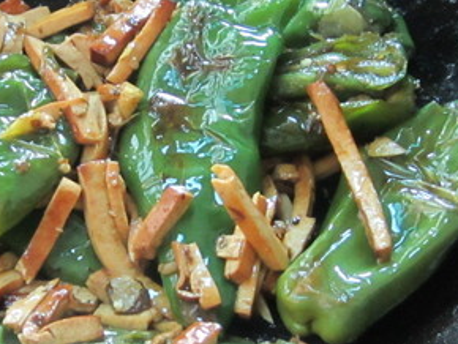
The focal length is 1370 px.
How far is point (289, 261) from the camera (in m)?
0.450
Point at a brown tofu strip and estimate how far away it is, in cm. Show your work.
Position in the image: (352, 169)
Edges: (316, 81), (389, 259)
Apparent size = √((389 - 316)² + (259 - 81)²) = 192 px
Real size ≈ 6.3 cm
Distance from the camera = focal length · real size / apparent size = 1370 · 6.3 / 192 = 45.0 cm
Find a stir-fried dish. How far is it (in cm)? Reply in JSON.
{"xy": [158, 188], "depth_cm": 46.0}
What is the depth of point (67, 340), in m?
0.430
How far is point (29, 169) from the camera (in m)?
0.455
